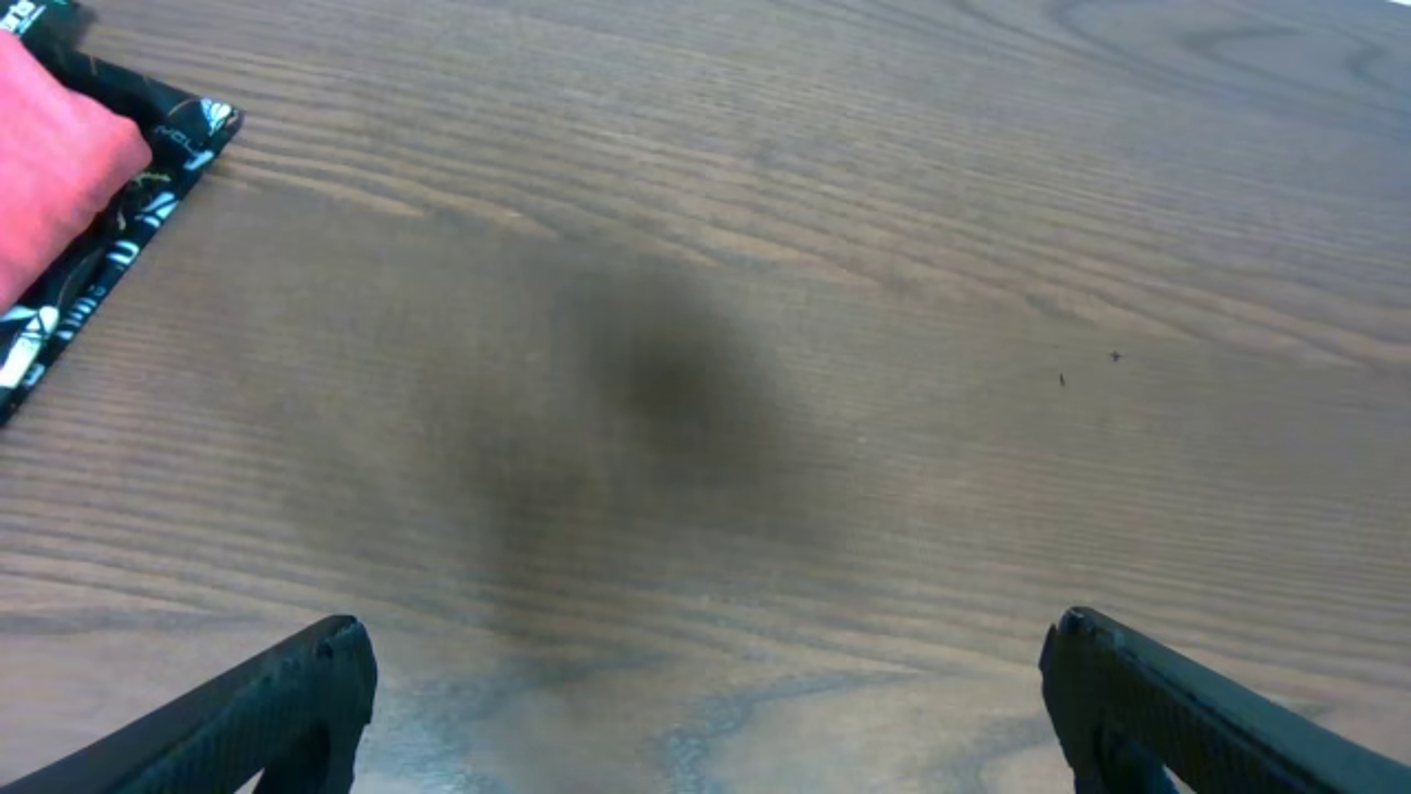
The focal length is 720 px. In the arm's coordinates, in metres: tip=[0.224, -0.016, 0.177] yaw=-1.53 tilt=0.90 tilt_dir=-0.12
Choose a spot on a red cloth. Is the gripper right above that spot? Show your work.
Red cloth: pixel (56, 142)
Where the gripper would land: (605, 697)
Gap right in the image ≈ -0.203 m
Gap up in the image ≈ 0.170 m
Image right, in the arm's axes = (cos(yaw), sin(yaw)) = (cos(-1.53), sin(-1.53)) = (0.041, -0.999)
Image up, in the arm's axes = (-sin(yaw), cos(yaw)) = (0.999, 0.041)
Move = gap right × image right + gap up × image up = -0.203 × (0.041, -0.999) + 0.170 × (0.999, 0.041) = (0.162, 0.210) m
Goal = tip + move = (0.224, -0.016) + (0.162, 0.210) = (0.386, 0.194) m
Length of the move = √(0.162² + 0.210²) = 0.265 m
Lined up (within 0.02 m)? 0.265 ≥ 0.02, so no
